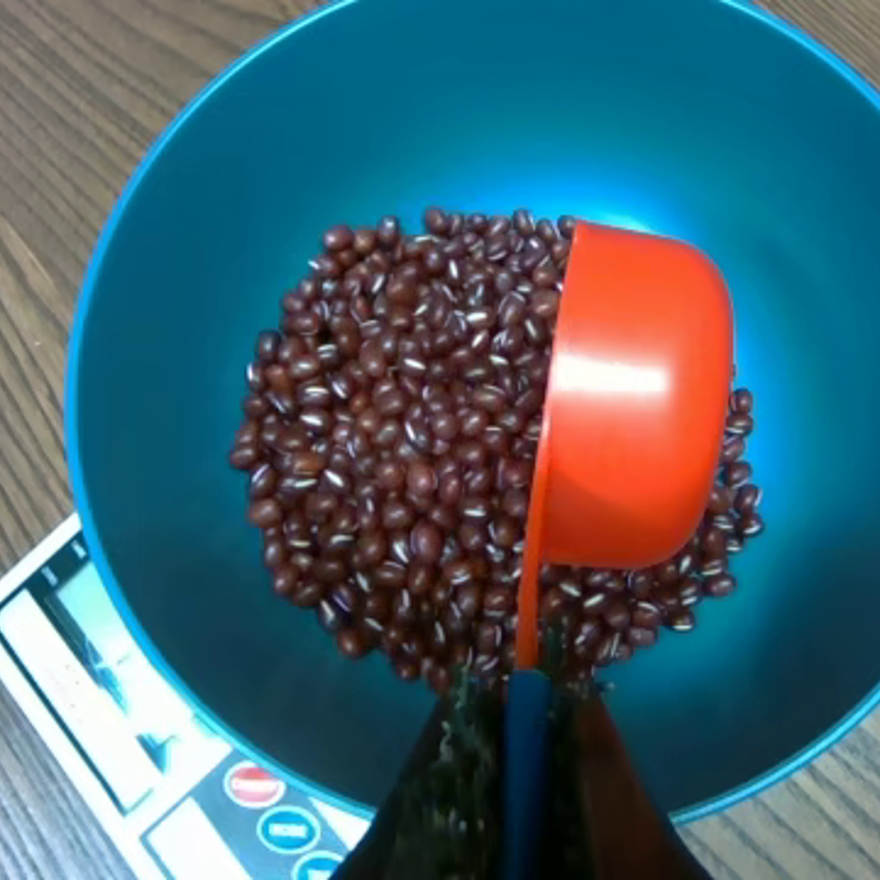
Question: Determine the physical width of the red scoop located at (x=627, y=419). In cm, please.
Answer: Looks like 2.9 centimeters.

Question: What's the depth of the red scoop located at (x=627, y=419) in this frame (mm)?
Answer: 119 millimeters from the camera.

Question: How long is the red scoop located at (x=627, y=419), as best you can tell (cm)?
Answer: It measures roughly 5.5 centimeters.

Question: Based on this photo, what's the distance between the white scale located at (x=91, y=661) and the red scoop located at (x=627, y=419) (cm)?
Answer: That's roughly 17.5 centimeters.

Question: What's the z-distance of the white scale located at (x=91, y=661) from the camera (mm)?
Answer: 212 millimeters, roughly.

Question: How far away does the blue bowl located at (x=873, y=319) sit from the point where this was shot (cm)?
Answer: Maybe 17.0 centimeters.

